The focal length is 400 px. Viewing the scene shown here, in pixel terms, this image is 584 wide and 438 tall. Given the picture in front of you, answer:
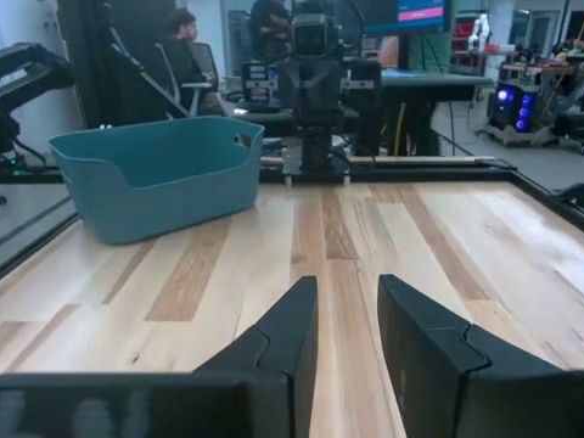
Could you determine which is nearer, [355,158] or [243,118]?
[355,158]

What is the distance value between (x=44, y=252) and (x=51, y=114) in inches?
143.27

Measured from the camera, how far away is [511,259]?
0.47 metres

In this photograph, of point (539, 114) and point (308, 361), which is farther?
point (539, 114)

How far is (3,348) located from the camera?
1.137ft

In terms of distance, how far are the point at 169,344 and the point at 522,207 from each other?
56.3cm

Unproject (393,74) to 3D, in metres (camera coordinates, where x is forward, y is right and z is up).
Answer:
(1.272, 0.332, 0.470)

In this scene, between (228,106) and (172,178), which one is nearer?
(172,178)

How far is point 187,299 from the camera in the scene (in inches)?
15.97

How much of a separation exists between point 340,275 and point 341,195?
26.2cm

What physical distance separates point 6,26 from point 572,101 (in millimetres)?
5634

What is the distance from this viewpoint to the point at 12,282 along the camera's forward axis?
17.38 inches

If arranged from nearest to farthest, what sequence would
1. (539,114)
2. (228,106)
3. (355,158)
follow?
(355,158), (228,106), (539,114)

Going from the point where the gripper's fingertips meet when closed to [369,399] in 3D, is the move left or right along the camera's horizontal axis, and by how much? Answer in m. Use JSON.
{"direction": "right", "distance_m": 0.041}

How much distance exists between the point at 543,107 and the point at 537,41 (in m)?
0.86

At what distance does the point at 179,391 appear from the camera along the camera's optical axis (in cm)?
3.5

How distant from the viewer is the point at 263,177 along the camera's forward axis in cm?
74.3

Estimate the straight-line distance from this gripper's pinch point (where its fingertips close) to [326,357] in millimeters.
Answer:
239

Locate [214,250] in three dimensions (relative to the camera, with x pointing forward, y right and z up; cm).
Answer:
(50.5, -9.7, -3.9)

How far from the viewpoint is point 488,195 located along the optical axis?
2.200ft

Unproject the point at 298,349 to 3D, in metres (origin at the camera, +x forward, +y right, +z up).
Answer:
(0.065, 0.001, -0.022)

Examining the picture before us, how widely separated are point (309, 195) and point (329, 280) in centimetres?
27.0

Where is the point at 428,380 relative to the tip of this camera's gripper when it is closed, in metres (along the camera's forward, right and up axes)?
(-0.038, 0.009, -0.010)

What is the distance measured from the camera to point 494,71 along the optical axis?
4850mm

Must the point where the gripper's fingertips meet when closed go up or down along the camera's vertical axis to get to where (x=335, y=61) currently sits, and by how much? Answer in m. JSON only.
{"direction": "up", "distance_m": 0.231}

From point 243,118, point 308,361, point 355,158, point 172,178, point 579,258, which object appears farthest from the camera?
point 243,118

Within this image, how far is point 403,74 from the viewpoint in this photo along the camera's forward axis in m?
1.27
